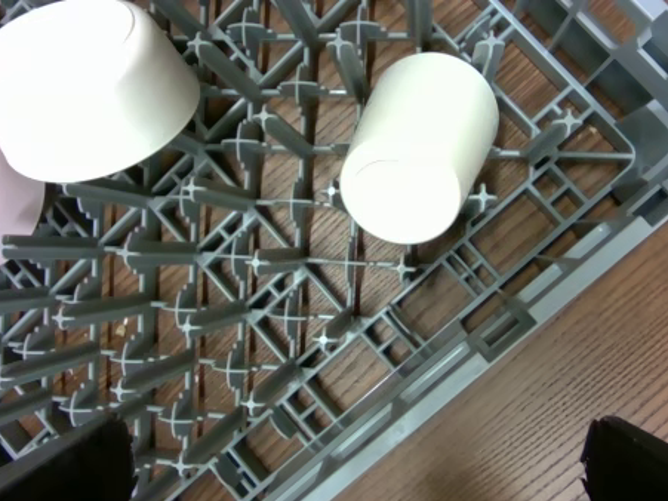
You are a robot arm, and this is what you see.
Does the grey rack near x=650, y=97 appear somewhere other than right of the photo's centre?
no
After a quarter turn to the left, which edge would the grey rack near x=650, y=97 be closer to, the top or bottom?
top
